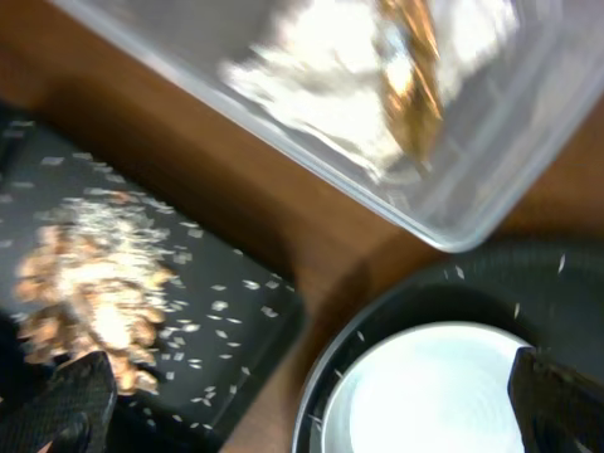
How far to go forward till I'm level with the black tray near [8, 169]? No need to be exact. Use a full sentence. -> For the fingertips to be even with the black tray near [8, 169], the arm must advance 22cm.
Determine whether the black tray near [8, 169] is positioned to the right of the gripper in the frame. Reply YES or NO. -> NO
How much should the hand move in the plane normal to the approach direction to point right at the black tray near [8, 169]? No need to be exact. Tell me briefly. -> The gripper should go 23cm left and 2cm down.
